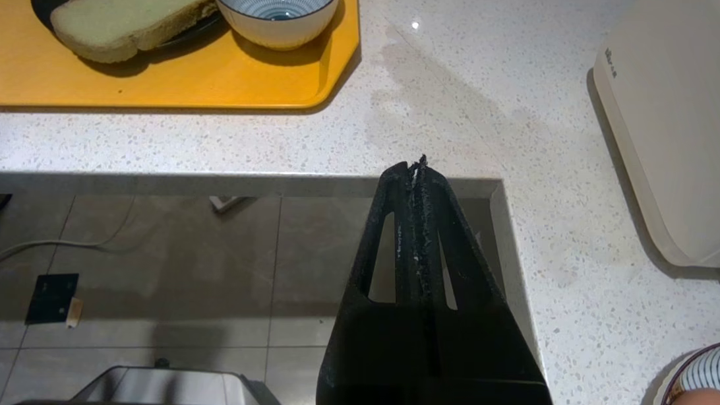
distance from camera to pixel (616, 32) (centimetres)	37.4
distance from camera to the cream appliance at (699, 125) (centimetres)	28.4
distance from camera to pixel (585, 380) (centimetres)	29.6
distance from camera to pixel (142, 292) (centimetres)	114.4
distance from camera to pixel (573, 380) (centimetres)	29.6
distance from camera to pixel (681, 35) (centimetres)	30.1
